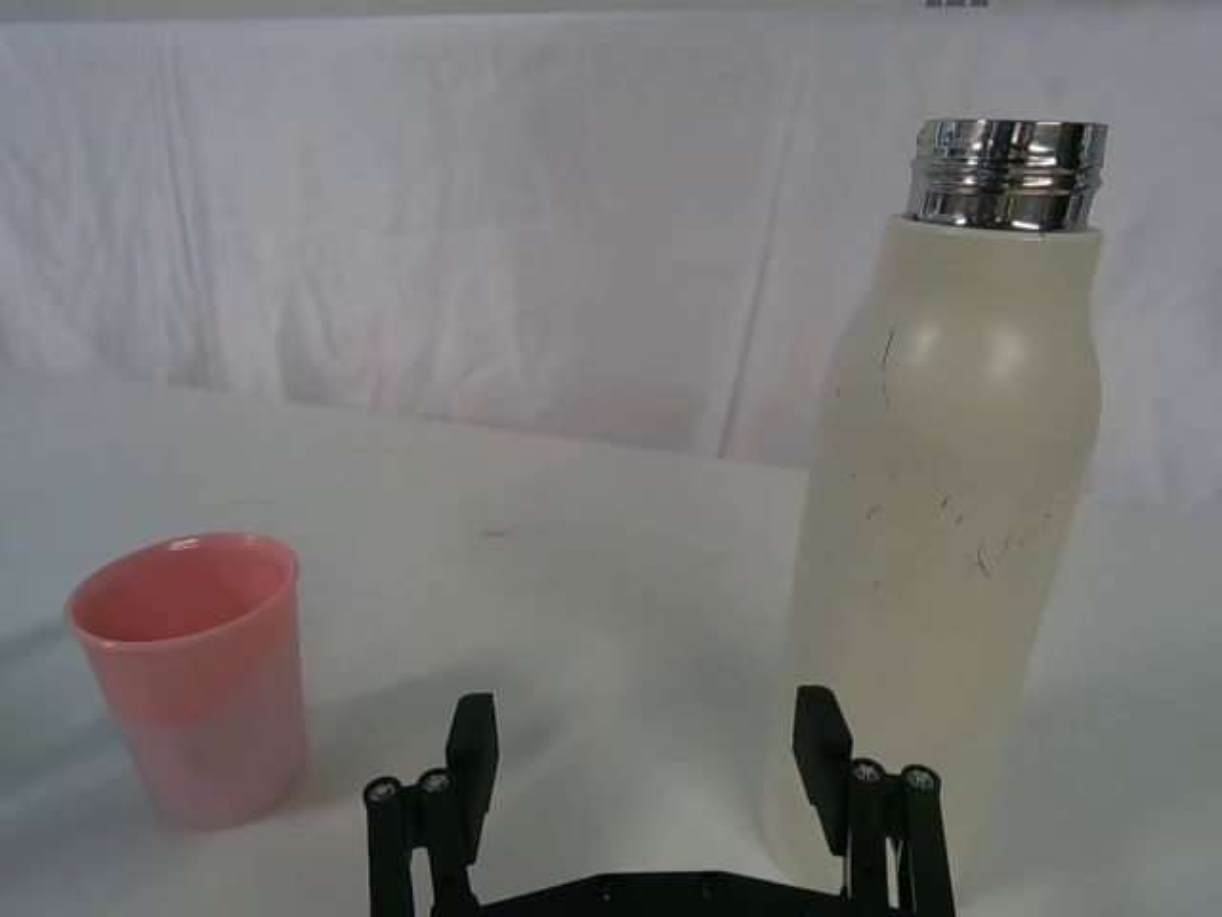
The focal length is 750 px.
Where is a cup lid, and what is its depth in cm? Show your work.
Location: (1007, 176)
Endpoints: (1002, 227), (1009, 121)
Apparent span = sqrt((1009 - 1002)^2 + (227 - 121)^2) = 106 px
Actual span ≈ 2.2 cm
Distance from the camera = focal length * actual span / apparent span = 750 * 2.2 / 106 = 15.6 cm
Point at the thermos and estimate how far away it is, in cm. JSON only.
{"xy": [949, 554], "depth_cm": 17.9}
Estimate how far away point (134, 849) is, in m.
0.25
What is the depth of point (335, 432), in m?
0.60
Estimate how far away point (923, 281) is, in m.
0.17
